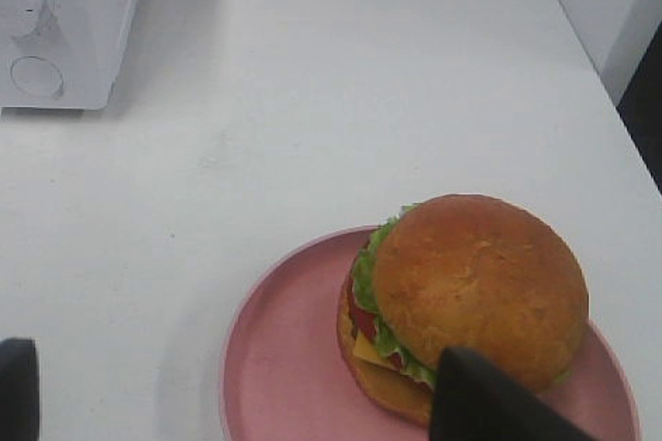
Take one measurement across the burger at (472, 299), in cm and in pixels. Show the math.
Physical span ≈ 12.2 cm
Edges: (339, 338), (580, 269)
Span in pixels = √((580 − 339)² + (338 − 269)²) = 251 px
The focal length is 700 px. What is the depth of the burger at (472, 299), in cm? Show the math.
Distance from the camera = focal length × physical span ÷ span in pixels = 700 × 12.2 ÷ 251 = 34.0 cm
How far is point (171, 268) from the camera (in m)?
0.446
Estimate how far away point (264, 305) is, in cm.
40.4
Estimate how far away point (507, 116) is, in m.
0.545
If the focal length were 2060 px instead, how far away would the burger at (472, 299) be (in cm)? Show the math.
Distance from the camera = focal length × physical span ÷ span in pixels = 2060 × 12.2 ÷ 251 = 100.1 cm
